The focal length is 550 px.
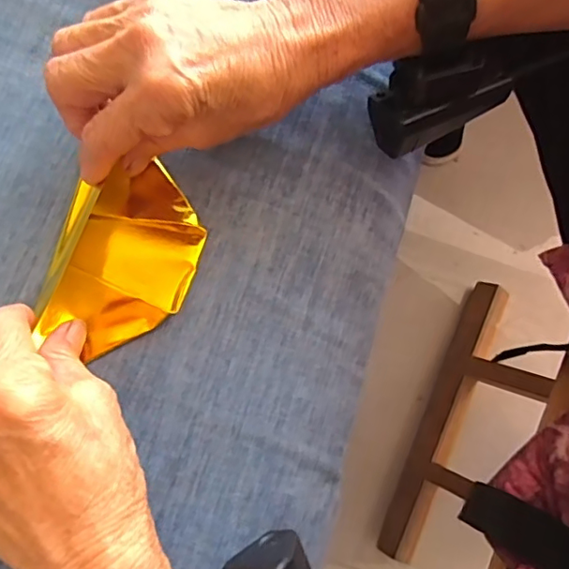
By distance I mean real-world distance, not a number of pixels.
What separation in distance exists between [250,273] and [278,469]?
0.10 meters

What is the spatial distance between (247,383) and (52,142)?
0.17m

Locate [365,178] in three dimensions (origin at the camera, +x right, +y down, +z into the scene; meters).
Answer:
(0.045, -0.060, 0.306)

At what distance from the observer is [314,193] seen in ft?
0.97

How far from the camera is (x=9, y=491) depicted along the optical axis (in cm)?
20.2

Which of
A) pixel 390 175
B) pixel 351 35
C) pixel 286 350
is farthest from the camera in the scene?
pixel 390 175

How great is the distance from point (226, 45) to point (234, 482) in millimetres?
203

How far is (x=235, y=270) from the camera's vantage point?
285mm

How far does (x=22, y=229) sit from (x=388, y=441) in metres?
0.52

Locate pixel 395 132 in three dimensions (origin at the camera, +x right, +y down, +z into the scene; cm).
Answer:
(5.7, -7.8, 27.9)

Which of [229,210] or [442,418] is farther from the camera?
[442,418]

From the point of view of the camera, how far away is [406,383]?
0.70 m

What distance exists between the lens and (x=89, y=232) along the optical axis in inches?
11.49

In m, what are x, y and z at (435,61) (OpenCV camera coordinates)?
(0.072, -0.108, 0.259)

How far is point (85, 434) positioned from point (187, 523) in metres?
0.08

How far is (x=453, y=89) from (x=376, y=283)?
111 millimetres

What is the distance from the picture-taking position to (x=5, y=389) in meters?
0.20

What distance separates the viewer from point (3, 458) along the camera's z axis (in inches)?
7.81

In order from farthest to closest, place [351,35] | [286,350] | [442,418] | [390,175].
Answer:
[442,418] → [390,175] → [286,350] → [351,35]

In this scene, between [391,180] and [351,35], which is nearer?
[351,35]

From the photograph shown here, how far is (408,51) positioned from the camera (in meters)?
0.27

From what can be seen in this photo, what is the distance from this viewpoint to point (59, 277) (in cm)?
28.5
